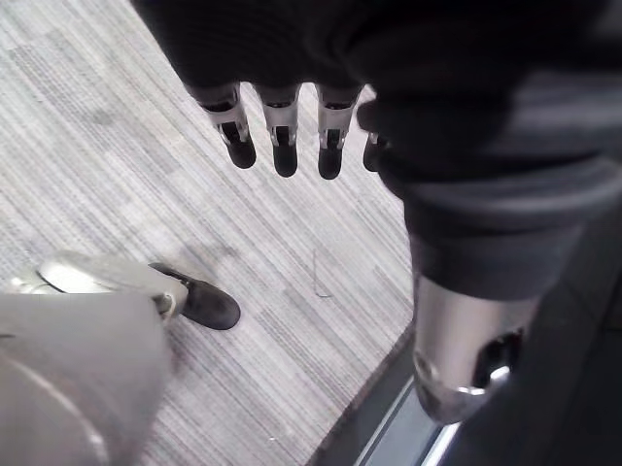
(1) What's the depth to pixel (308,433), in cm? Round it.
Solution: 56 cm.
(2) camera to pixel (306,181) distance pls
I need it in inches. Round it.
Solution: 26 in.
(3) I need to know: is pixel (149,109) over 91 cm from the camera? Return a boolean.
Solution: False
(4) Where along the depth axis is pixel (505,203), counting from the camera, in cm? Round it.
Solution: 6 cm.
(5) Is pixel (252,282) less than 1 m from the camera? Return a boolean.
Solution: True
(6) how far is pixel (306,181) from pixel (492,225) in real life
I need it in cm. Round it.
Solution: 62 cm.
